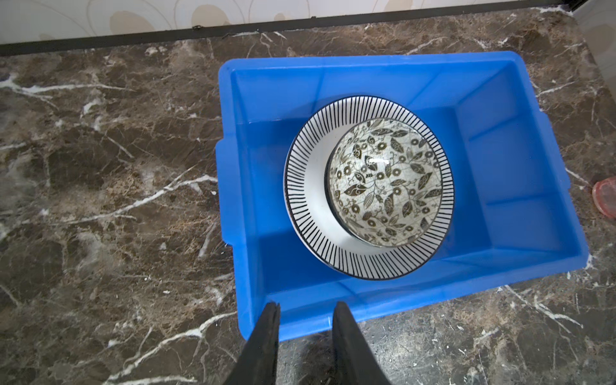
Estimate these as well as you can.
> What 3D move in camera directions (left/right, up/down, forward/back) takes the blue bin located at x=366, y=59 to the position of the striped-rim plate located at x=310, y=213?
Left: 6.1 cm, then down: 15.6 cm, then forward: 2.1 cm
> Given the location of the black-white floral bowl located at x=383, y=180, what camera-frame translation (left/right, up/down, forward/back) would bring the blue bin located at x=366, y=59 to it?
Right: 2.5 cm, then down: 12.0 cm, then forward: 2.0 cm
> In terms of width, is the striped-rim plate located at x=310, y=213 smaller than 50 cm?
Yes
